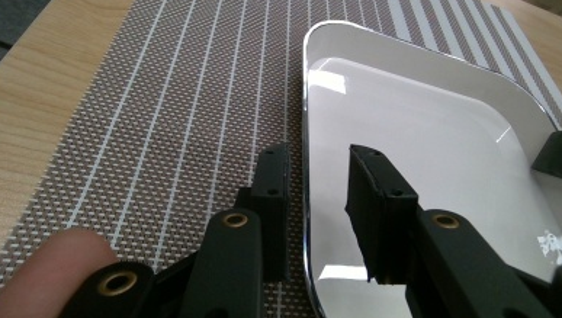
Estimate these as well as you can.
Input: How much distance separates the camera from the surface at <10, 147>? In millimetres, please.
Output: 100
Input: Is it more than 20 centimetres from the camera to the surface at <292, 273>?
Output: no
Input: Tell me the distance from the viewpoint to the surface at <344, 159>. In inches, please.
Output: 5.3
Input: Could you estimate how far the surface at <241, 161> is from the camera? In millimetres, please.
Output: 121
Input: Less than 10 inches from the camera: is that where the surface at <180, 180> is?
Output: yes
